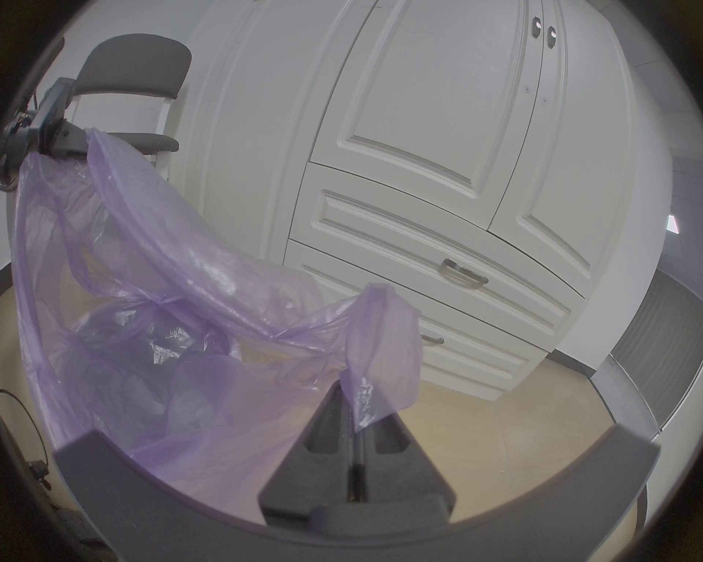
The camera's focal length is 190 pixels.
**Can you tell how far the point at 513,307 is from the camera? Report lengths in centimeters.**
36.4 cm

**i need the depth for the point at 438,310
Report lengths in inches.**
16.4 in

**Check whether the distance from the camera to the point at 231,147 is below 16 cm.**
nope

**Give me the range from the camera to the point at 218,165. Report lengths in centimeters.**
41.0 cm

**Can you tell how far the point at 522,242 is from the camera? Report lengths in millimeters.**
313 mm

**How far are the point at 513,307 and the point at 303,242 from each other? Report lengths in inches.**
20.6 in

